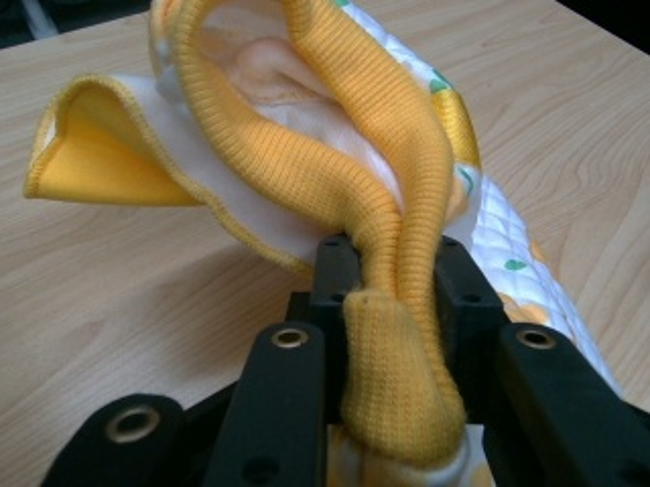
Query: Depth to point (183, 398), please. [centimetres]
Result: About 19.1 centimetres.
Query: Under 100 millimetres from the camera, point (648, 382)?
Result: No.
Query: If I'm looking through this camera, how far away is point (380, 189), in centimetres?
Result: About 10.2 centimetres.
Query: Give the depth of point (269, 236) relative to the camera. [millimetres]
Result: About 120 millimetres.
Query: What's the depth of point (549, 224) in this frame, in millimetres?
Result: About 254 millimetres.
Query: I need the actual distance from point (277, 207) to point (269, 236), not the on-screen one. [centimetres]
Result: About 1.0 centimetres.
